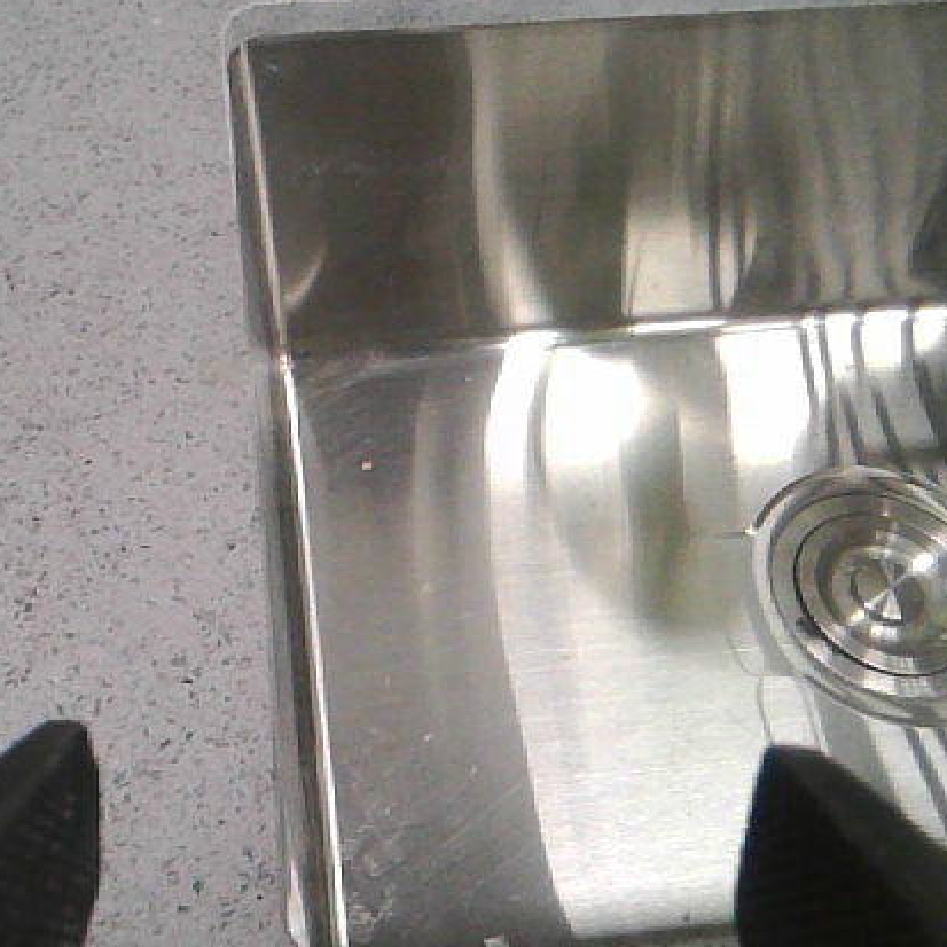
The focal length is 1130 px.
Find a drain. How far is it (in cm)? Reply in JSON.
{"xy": [883, 578], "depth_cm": 54.1}
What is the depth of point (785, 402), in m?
0.588
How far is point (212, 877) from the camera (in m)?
0.260
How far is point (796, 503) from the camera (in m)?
0.561
